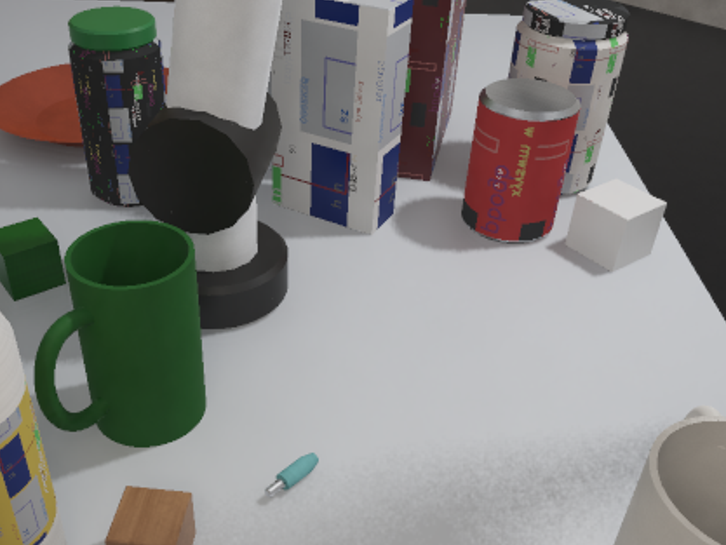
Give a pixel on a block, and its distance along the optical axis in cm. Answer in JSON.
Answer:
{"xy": [615, 223], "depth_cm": 59.8}

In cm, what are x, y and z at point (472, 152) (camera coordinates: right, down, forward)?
(8.4, -9.3, 62.7)

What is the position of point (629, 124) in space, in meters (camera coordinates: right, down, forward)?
(0.789, -0.439, 2.444)

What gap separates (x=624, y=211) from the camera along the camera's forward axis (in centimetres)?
59.8

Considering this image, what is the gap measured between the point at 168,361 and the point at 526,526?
0.670 feet

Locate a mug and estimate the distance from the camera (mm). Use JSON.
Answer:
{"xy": [131, 335], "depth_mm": 394}

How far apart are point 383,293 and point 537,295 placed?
0.363 ft

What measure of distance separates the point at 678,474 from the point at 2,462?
28.7cm

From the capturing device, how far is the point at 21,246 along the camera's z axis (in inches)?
20.88

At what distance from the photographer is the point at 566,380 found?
50.9 cm

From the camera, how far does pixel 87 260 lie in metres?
0.421

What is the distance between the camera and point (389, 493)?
16.70 inches

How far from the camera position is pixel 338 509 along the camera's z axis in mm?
413

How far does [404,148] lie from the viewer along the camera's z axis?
707 millimetres

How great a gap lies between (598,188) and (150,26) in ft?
1.180

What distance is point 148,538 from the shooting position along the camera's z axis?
0.352 meters
